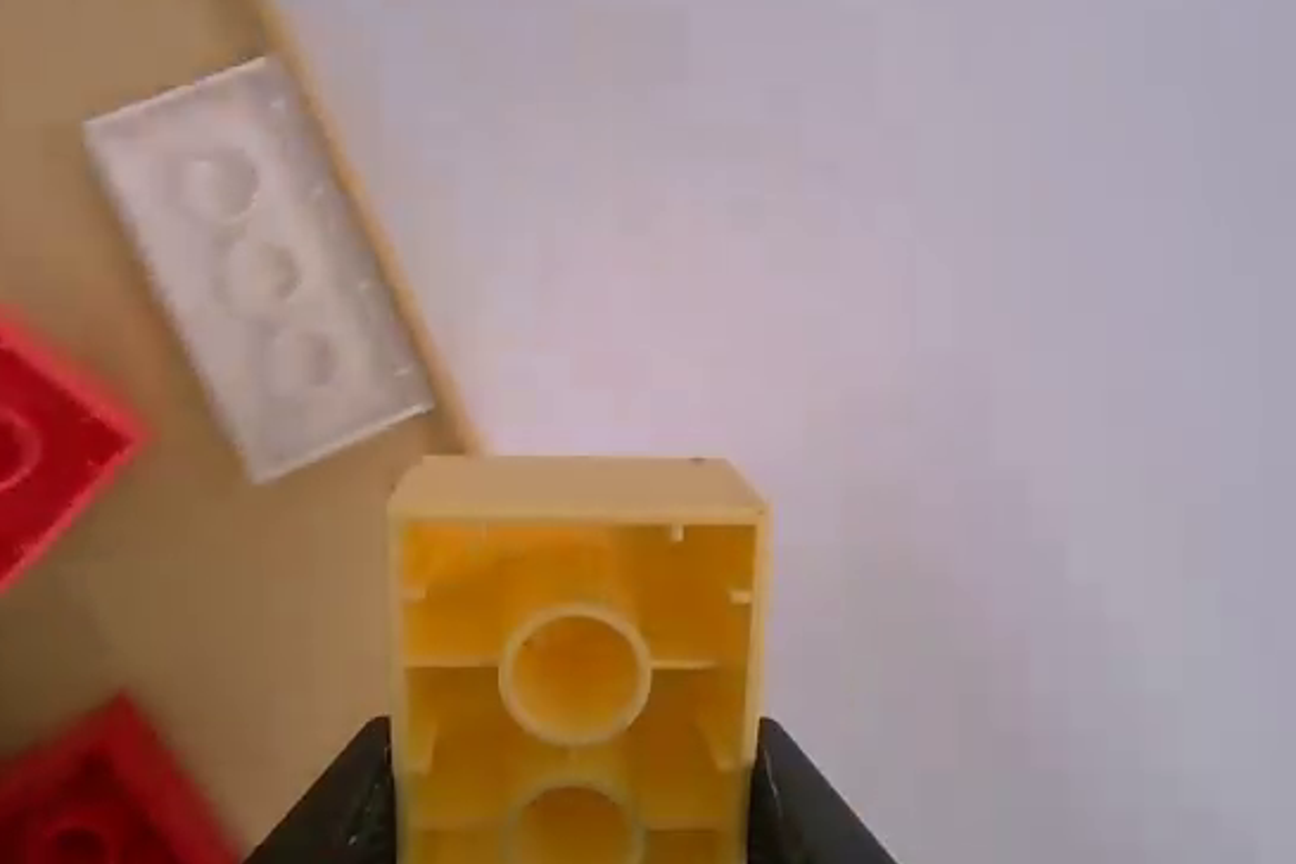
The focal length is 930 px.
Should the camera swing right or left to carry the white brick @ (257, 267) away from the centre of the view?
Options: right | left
right

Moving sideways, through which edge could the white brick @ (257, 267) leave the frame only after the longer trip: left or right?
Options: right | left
right

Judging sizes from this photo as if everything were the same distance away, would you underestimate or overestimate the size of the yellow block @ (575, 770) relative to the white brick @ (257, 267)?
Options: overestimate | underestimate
overestimate

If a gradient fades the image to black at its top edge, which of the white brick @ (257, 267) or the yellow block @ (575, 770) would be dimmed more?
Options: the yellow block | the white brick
the white brick

